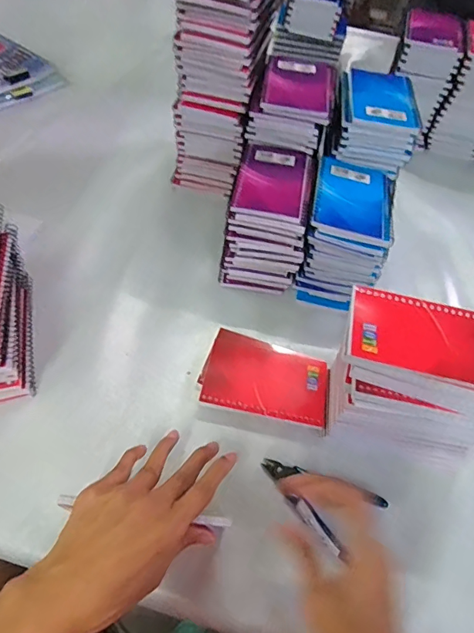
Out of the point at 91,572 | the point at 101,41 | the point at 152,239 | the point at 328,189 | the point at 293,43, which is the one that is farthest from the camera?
the point at 101,41

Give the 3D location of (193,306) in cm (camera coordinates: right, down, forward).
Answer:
(-5.4, -1.2, 54.4)

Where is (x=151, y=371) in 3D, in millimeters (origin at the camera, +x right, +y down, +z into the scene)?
(-95, 62, 486)

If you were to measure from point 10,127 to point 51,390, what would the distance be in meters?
0.521

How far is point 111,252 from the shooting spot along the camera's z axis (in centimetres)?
59.2

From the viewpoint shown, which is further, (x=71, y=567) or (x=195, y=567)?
(x=195, y=567)

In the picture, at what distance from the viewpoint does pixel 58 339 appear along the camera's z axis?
499 mm

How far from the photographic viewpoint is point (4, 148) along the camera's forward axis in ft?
2.351

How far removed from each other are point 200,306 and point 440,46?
0.569 m

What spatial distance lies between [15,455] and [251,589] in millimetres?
249

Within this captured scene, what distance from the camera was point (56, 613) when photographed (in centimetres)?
26.7

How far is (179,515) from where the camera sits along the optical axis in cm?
31.3

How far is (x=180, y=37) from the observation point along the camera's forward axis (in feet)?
1.653

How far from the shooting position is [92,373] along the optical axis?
0.477 m

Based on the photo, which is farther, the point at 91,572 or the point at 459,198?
the point at 459,198

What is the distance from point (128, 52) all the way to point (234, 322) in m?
1.036

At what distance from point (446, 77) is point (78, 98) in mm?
640

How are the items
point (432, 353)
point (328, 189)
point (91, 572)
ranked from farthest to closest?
point (328, 189) → point (432, 353) → point (91, 572)

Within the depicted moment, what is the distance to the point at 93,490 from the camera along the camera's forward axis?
31.3 centimetres

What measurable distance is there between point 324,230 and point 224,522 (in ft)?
1.063

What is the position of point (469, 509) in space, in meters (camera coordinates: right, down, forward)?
(0.228, 0.189, 0.428)

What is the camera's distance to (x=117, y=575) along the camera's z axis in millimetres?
281

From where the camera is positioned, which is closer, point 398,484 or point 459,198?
point 398,484
